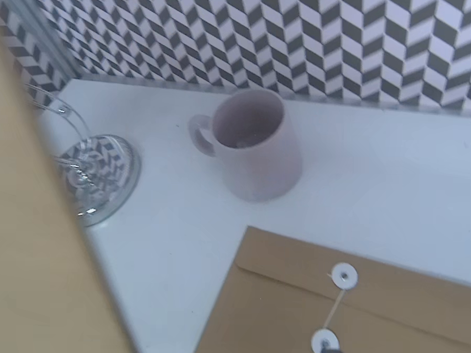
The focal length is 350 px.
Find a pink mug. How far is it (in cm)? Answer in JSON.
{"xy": [259, 154], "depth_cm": 37.5}
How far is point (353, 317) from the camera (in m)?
0.33
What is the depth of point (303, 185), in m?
0.43
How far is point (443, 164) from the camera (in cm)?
39.9
